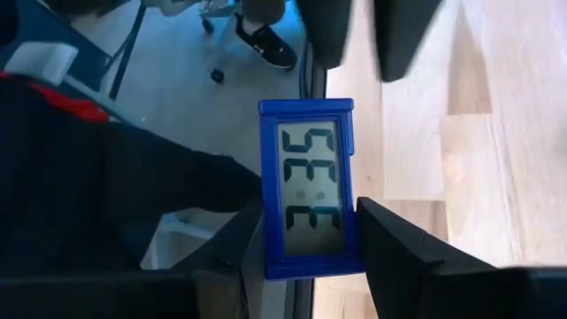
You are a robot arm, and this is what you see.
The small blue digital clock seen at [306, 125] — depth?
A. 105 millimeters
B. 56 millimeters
A
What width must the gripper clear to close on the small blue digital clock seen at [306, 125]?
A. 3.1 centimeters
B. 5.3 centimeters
A
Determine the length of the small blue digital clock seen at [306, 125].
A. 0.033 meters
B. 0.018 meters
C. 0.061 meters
C
